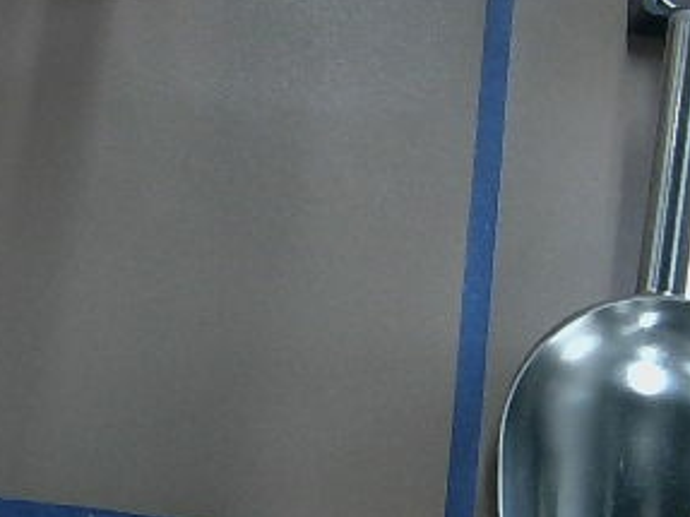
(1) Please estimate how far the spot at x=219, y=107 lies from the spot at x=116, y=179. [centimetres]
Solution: 4.8
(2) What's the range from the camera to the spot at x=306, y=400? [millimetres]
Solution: 396
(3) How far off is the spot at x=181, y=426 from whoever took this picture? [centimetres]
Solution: 39.1
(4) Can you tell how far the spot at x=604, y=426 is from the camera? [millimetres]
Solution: 369
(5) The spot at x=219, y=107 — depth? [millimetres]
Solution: 416
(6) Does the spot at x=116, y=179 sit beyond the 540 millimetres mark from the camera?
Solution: no
